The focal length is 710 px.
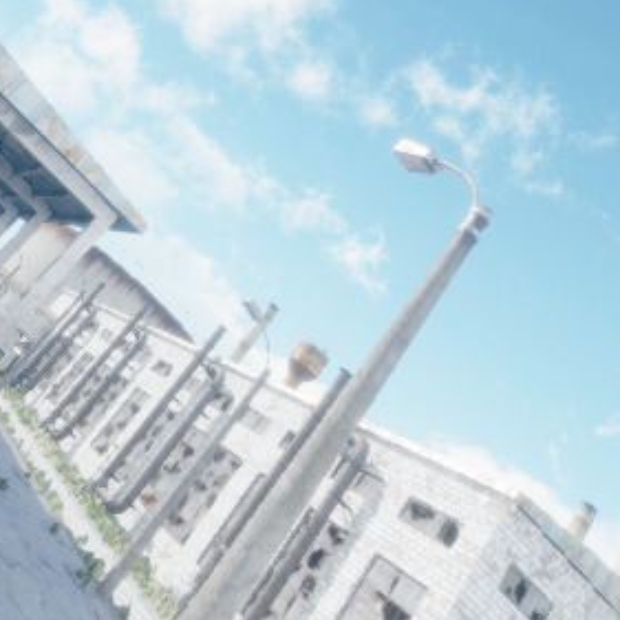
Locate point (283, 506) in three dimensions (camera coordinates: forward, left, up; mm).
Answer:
(7775, 334, -1916)

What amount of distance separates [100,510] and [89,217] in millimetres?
23722

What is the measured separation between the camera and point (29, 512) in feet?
85.3

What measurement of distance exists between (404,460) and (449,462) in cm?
237

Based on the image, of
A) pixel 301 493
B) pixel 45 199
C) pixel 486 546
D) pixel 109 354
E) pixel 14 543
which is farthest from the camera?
pixel 109 354

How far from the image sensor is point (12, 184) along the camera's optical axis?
22.2 meters

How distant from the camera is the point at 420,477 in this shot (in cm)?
3115

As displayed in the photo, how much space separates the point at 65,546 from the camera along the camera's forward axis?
84.7 ft

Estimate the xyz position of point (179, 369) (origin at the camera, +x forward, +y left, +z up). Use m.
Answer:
(49.95, 9.26, -3.82)

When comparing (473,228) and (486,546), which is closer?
(473,228)

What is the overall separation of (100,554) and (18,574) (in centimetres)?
1212

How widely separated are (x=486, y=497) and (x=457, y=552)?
2217mm

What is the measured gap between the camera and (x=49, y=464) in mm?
41502

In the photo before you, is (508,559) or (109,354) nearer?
(508,559)

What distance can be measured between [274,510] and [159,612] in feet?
81.3

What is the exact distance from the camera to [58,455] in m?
46.1

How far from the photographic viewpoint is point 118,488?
44.8 m

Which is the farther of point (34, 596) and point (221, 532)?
point (221, 532)

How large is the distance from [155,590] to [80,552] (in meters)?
7.48

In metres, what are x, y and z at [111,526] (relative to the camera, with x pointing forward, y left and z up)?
(38.66, 10.60, -10.92)

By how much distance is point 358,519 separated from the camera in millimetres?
31750

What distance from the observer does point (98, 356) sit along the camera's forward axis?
60776mm

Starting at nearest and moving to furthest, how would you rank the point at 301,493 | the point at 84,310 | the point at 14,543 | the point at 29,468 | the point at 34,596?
the point at 301,493 < the point at 34,596 < the point at 14,543 < the point at 29,468 < the point at 84,310
